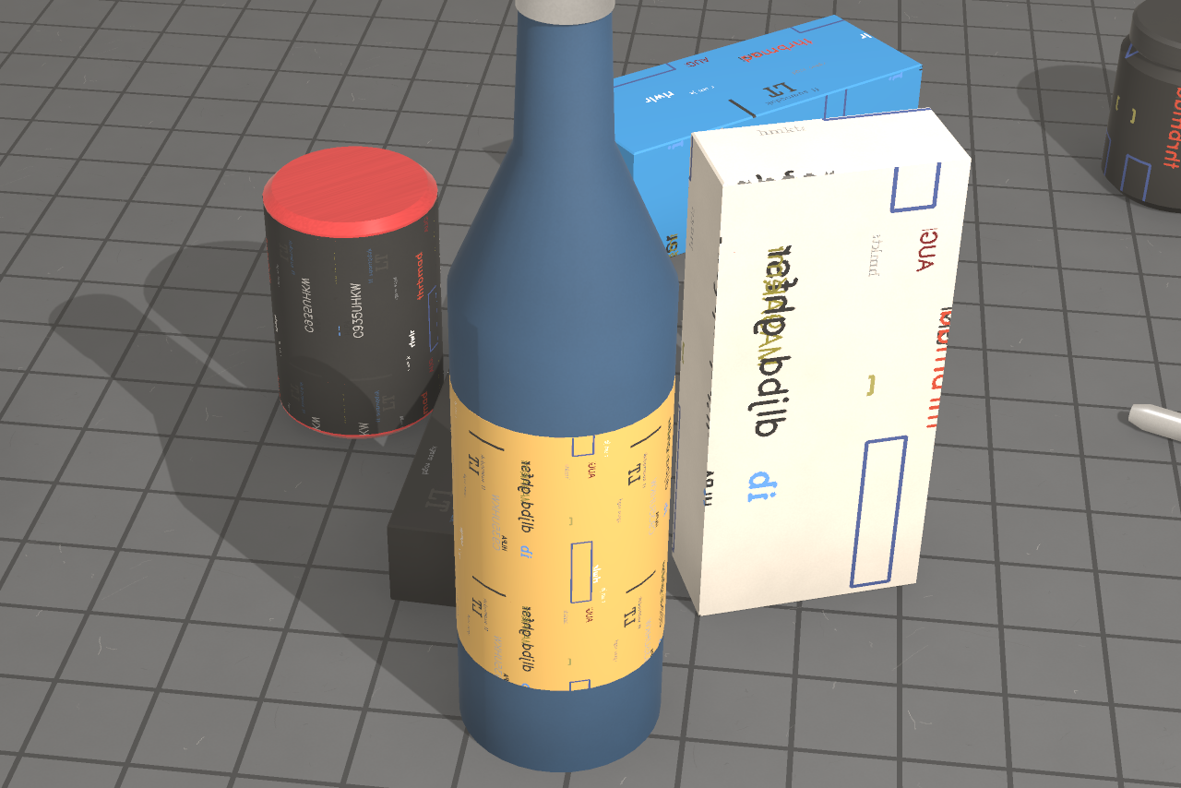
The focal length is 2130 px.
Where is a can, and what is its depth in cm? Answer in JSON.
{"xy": [355, 290], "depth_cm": 89.1}
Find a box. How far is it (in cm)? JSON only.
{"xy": [813, 353], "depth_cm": 78.4}
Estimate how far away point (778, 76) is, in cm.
109.0
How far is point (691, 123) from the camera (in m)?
1.05
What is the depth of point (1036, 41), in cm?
128.1
